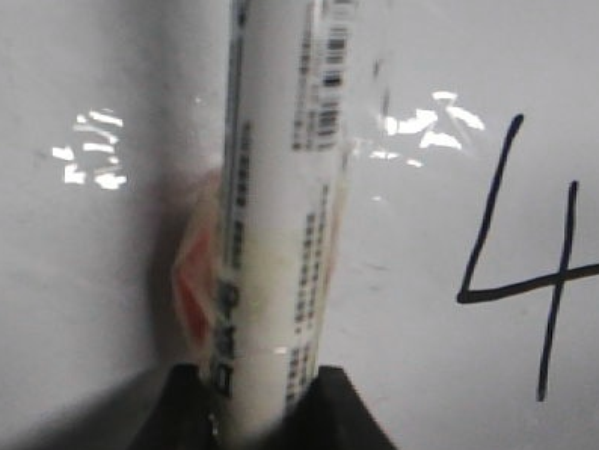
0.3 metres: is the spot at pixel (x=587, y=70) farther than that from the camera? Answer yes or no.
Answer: No.
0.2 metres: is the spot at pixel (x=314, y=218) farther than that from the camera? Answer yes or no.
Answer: No.
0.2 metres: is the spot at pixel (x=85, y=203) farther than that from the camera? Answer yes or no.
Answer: No.
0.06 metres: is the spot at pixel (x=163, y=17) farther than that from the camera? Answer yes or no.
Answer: Yes.
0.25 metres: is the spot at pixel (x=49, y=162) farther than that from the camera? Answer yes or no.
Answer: No.
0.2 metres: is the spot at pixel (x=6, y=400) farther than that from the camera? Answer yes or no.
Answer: No.
